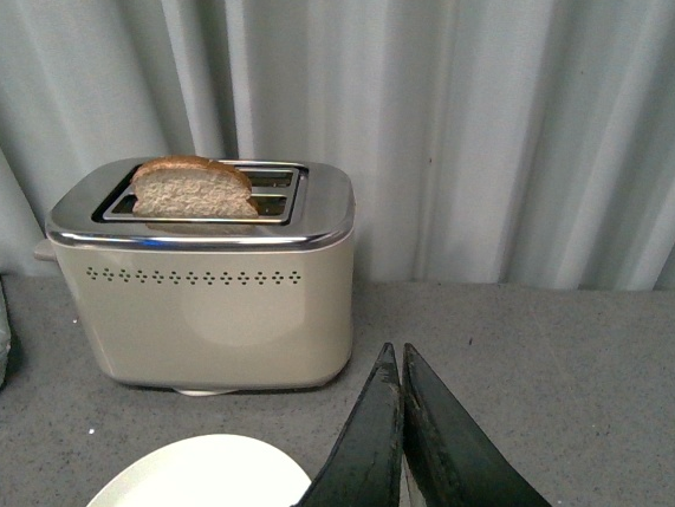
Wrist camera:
Q: Now find how far the surface at (116,365) is from the surface at (83,436).
A: 6.5 cm
Q: What depth would a depth sensor at the camera report for the surface at (299,245)?
A: 36.1 cm
Q: Estimate the distance from the camera to the surface at (79,278).
A: 38.1 cm
Q: how far away is the surface at (116,365) from the camera in this shot
A: 43.7 cm
Q: So how far away from us is the surface at (83,436) in this picture?
A: 42.1 cm
Q: is the surface at (12,472) nearer to camera compared to the surface at (161,6)
Return a boolean.
A: true
Q: At what distance from the camera does the surface at (504,416) appear?
A: 43.6 cm
